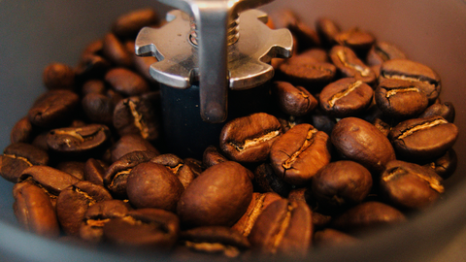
How long would the roasted coffee bean at 144,229 be if I held it up to a ruler (meters)?
0.012 m
Tell me the distance between the camera and the roasted coffee bean at 144,229.
(A) 0.118 m
(B) 0.070 m
(B)
